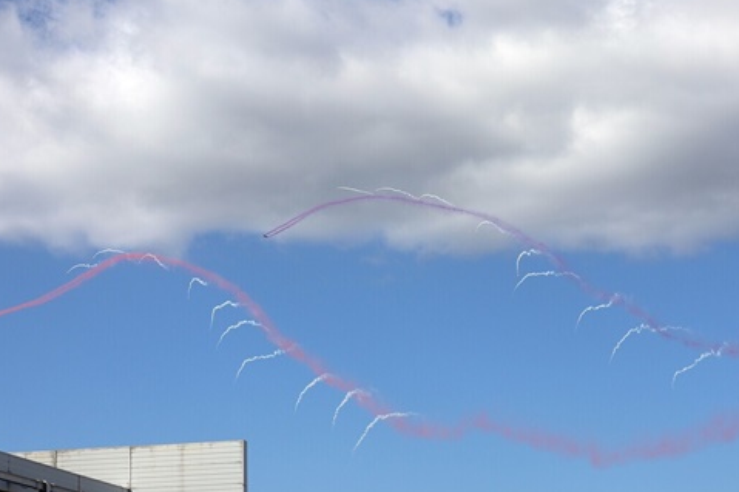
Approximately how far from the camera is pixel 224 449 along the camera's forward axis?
258ft

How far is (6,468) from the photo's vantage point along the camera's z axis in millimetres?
67022

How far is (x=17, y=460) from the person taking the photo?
6777 centimetres

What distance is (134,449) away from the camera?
78742mm

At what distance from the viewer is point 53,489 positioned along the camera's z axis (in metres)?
68.5

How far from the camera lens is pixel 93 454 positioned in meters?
79.0

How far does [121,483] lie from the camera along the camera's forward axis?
78354 millimetres
